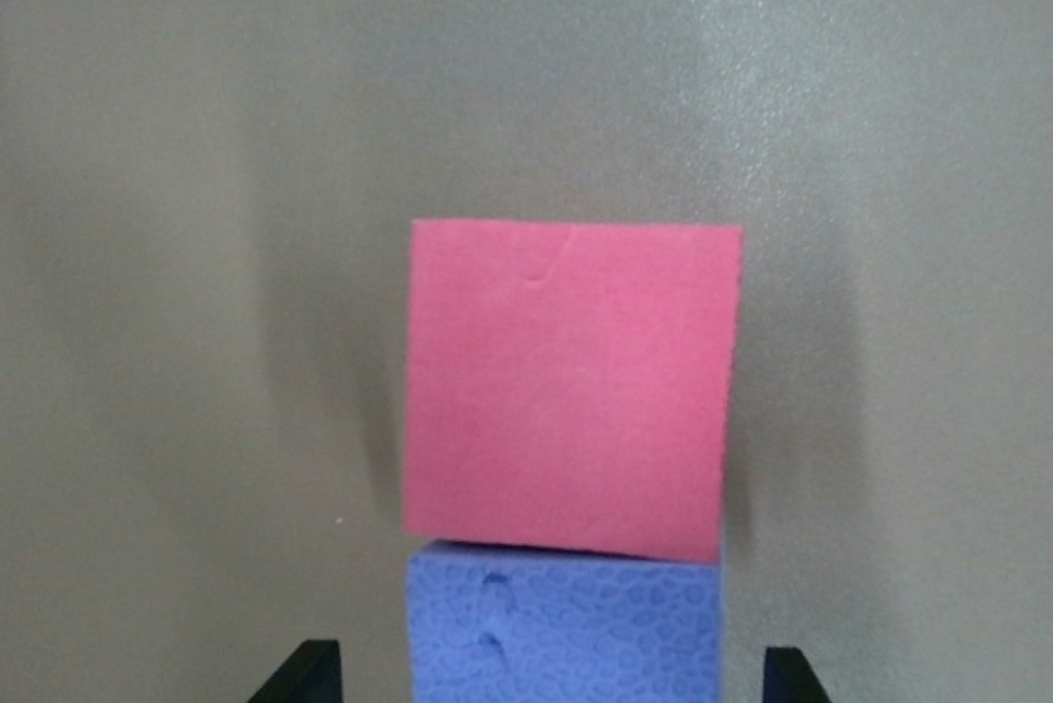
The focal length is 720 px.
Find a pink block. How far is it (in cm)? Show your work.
Location: (570, 347)
Opposite edges: (567, 548), (577, 225)
Apparent size = sqrt((577 - 567)^2 + (548 - 225)^2) = 323 px
True size ≈ 5.8 cm
Distance from the camera = focal length * true size / apparent size = 720 * 5.8 / 323 = 12.9 cm
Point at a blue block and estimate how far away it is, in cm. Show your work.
Location: (566, 668)
Opposite edges: (414, 695), (718, 695)
Apparent size = 718 - 414 = 304 px
True size ≈ 5.8 cm
Distance from the camera = focal length * true size / apparent size = 720 * 5.8 / 304 = 13.7 cm
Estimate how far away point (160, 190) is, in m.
0.202
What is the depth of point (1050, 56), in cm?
16.3
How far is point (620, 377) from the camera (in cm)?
12.7
